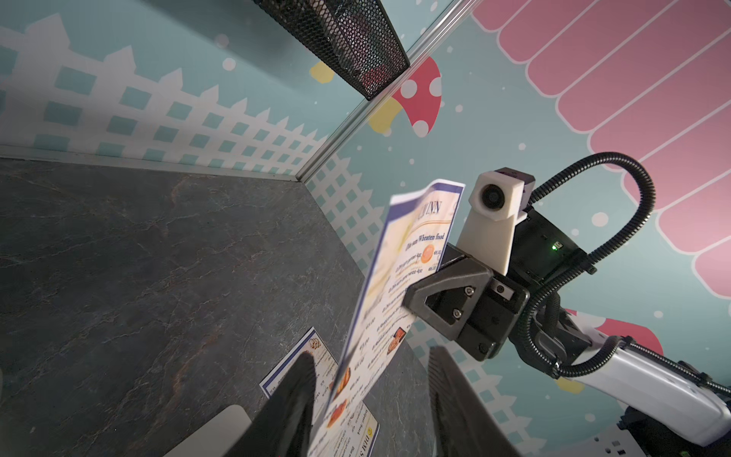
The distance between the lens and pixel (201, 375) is 31 cm.
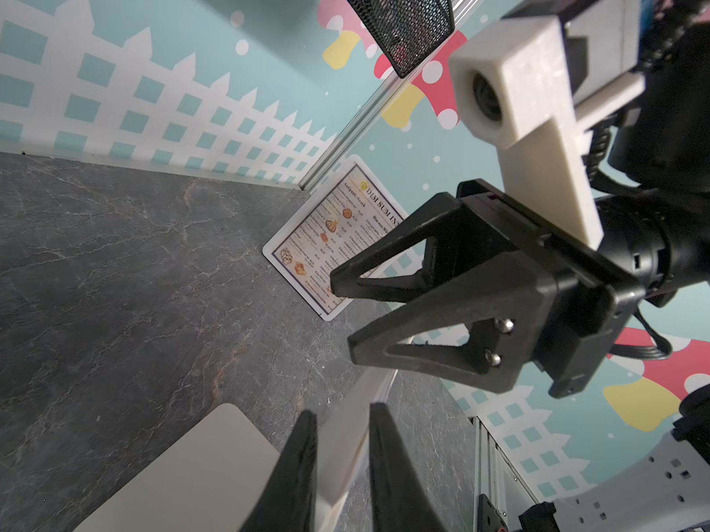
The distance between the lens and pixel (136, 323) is 29 cm.
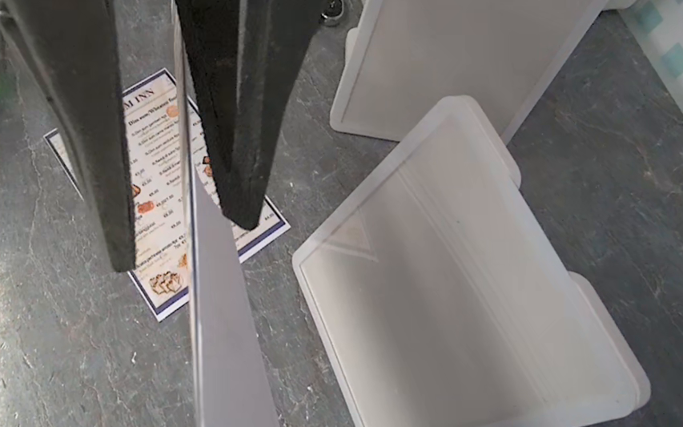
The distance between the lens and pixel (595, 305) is 31 cm.
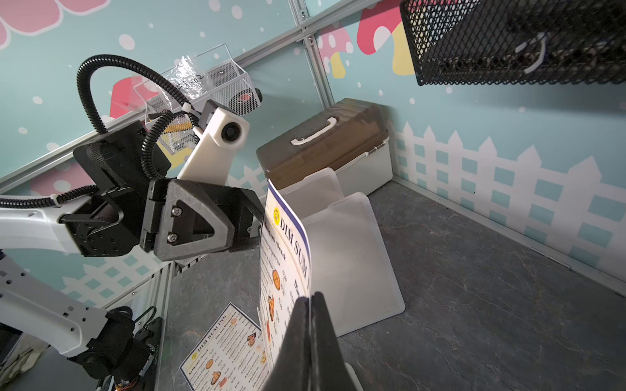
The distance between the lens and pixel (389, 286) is 36 cm.
